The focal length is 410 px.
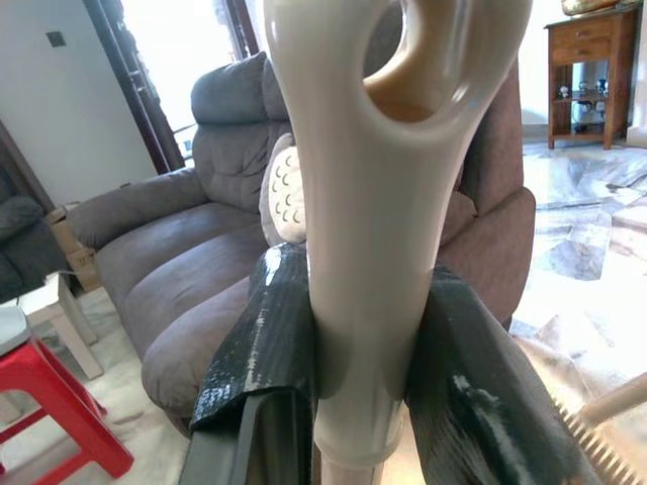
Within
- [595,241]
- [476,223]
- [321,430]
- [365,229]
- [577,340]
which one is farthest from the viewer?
[595,241]

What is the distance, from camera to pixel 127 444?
3.885 feet

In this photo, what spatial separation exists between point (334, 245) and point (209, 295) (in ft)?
2.877

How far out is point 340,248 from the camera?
0.204ft

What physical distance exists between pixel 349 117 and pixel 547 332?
1264mm

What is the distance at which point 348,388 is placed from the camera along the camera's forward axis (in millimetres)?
80

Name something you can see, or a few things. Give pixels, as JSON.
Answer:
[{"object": "broom", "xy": [375, 203]}]

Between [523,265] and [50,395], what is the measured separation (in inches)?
46.61

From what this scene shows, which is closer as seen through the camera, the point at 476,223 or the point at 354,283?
the point at 354,283

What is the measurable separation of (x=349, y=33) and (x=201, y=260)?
3.510ft

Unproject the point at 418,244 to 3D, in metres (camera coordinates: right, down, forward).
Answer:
(0.014, 0.000, 0.064)

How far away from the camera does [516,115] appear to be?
2.950 ft

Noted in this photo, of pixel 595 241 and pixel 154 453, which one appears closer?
pixel 154 453

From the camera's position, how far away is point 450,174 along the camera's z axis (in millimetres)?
64

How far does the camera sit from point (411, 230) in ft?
0.204

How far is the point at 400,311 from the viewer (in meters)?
0.067

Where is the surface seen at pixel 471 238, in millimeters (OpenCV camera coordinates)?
(303, -5, 856)

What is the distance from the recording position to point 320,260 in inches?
2.58
